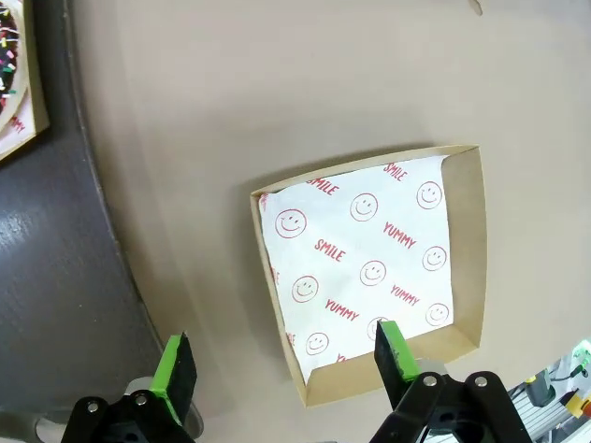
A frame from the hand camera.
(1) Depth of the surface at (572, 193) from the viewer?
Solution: 23.2 centimetres
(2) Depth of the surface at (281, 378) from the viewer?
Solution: 22.6 centimetres
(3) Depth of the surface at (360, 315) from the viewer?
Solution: 22.0 centimetres
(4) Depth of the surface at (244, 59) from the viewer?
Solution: 17.5 centimetres
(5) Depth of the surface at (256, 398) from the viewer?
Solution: 22.8 centimetres
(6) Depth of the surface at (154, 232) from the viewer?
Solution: 19.0 centimetres
